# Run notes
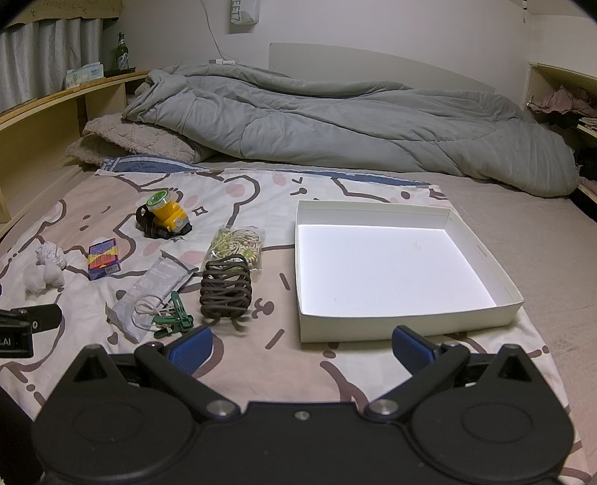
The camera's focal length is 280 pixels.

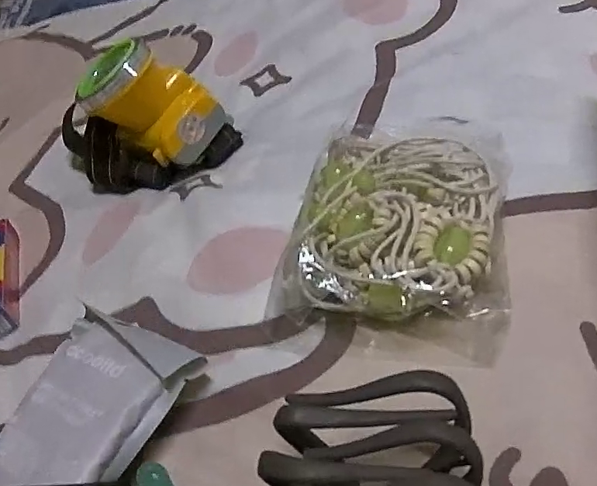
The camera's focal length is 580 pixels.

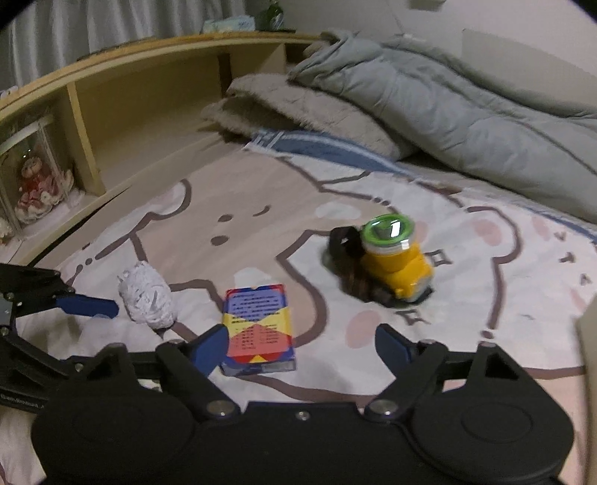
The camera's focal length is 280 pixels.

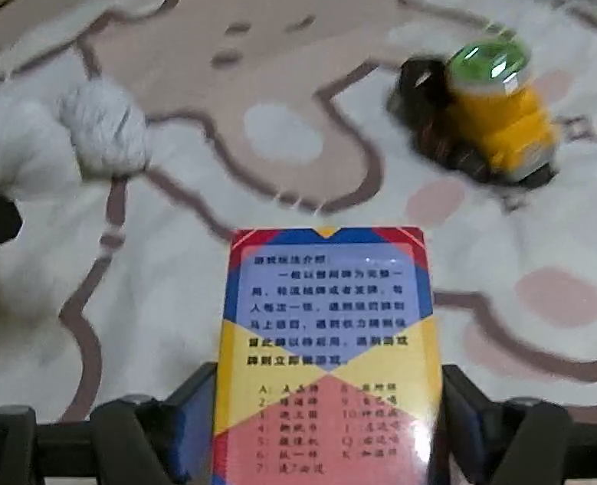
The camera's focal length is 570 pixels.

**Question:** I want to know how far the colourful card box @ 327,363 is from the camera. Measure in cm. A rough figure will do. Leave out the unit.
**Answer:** 13

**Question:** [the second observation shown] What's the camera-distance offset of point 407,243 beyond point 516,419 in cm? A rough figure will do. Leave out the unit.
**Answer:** 3

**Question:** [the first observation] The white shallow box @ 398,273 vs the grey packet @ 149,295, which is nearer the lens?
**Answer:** grey packet

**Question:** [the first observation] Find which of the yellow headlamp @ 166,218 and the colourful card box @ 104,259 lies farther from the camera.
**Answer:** yellow headlamp

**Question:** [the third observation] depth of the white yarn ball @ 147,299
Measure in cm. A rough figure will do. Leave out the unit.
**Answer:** 22

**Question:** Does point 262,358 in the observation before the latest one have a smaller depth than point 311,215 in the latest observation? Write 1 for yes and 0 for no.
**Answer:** 1

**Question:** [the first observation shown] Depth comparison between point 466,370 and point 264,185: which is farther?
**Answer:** point 264,185

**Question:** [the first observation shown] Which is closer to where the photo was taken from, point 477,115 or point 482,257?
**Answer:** point 482,257

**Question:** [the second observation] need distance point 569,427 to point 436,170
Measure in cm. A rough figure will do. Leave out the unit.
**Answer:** 11

